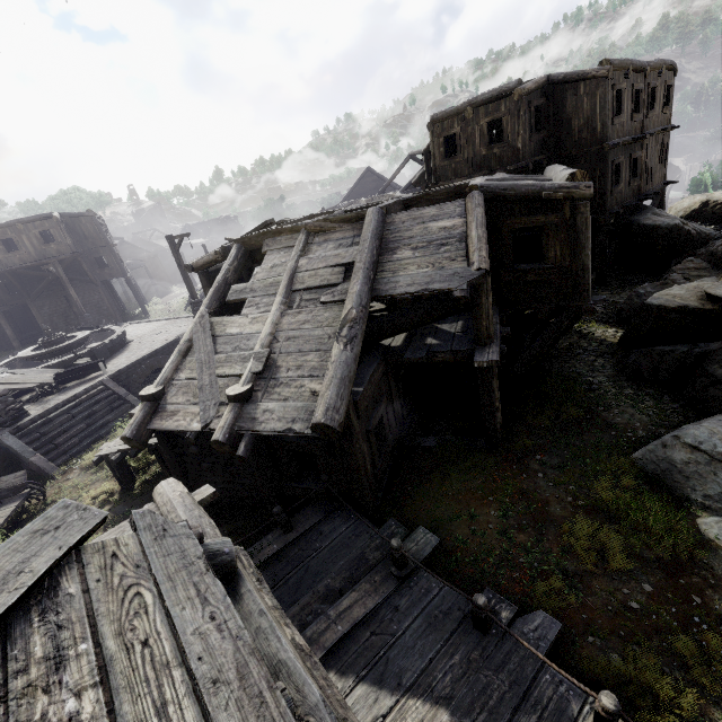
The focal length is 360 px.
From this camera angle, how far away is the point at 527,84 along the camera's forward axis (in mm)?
14539

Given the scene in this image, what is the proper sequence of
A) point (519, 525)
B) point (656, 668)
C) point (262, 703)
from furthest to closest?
point (519, 525) → point (656, 668) → point (262, 703)

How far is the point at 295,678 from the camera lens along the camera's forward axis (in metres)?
2.46

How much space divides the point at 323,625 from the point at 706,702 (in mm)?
4872

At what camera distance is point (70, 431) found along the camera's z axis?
1314cm

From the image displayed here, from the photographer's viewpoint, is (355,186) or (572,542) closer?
(572,542)

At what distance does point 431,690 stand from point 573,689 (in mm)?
1722

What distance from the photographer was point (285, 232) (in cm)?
1041

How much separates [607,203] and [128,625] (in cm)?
2002

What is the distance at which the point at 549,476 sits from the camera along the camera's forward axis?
7.78 meters

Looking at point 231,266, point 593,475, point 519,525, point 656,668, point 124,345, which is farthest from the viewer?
point 124,345

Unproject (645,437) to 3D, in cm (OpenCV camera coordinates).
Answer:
(648, 173, 821)

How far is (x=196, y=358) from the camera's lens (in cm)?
838

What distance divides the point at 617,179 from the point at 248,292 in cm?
1726

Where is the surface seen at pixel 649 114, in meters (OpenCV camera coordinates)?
(13.77, -11.78, 17.25)

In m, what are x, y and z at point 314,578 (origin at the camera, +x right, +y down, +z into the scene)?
(-0.85, 3.95, 6.56)

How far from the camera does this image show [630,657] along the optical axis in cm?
468

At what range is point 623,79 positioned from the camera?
14984 millimetres

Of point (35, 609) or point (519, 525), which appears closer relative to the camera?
point (35, 609)

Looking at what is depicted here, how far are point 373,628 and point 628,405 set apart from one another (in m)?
8.22

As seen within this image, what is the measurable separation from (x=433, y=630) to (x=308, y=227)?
930 centimetres

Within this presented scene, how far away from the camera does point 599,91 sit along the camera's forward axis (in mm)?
14328
